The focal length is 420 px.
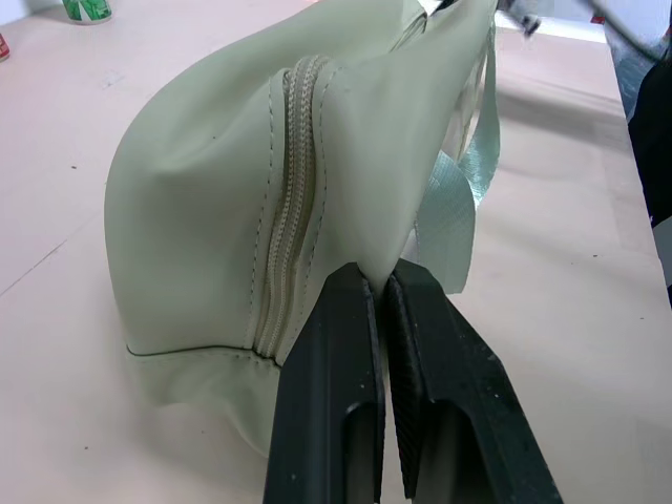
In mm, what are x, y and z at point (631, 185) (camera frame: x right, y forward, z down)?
(248, 346, -58)

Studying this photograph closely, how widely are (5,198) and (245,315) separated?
0.979 feet

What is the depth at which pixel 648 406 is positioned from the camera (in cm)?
20.6

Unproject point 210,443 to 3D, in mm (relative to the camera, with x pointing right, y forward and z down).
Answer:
(-58, 189, 87)

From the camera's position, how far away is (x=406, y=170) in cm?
9.2

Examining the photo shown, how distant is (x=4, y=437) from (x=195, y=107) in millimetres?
188

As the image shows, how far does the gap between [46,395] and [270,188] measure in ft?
0.611

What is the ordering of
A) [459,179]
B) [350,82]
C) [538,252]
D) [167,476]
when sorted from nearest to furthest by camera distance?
[350,82] → [459,179] → [167,476] → [538,252]

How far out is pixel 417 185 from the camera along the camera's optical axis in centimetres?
9.3

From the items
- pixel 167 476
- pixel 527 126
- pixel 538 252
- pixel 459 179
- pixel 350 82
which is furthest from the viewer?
pixel 527 126

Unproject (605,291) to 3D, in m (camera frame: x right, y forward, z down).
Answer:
(0.169, 0.259, 0.024)

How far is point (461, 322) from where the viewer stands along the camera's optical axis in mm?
69

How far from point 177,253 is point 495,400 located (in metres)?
0.088

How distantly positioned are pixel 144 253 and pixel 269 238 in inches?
1.48

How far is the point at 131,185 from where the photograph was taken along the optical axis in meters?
0.108

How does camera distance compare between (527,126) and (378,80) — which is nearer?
(378,80)

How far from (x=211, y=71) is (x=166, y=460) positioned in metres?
0.165

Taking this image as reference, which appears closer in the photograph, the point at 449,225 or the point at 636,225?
the point at 449,225

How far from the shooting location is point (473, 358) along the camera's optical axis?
65mm

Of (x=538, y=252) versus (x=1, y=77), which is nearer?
(x=538, y=252)

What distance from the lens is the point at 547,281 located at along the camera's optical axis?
0.863ft

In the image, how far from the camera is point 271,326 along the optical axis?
120 mm

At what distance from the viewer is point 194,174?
4.01 inches
